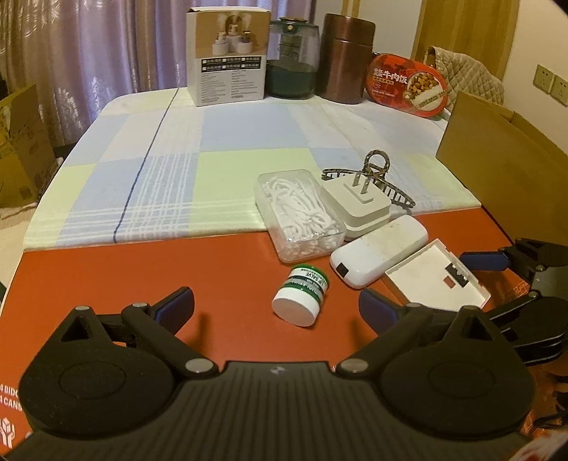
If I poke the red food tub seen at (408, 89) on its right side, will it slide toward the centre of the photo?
yes
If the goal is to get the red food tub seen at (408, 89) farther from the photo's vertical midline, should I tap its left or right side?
left
